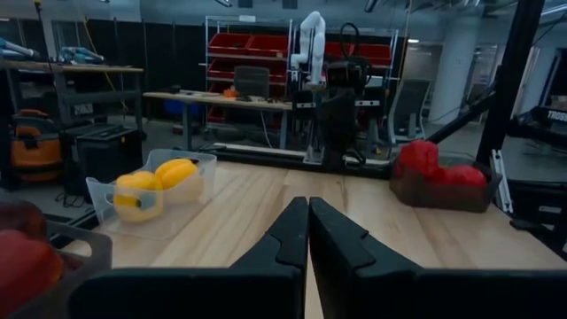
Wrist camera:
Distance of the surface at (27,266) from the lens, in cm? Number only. 20.7
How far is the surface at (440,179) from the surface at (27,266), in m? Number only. 0.622
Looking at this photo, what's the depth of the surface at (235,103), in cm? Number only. 294.6
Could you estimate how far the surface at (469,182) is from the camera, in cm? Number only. 57.3
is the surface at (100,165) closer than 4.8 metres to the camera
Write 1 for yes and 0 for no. 1
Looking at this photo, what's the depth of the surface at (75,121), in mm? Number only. 2974
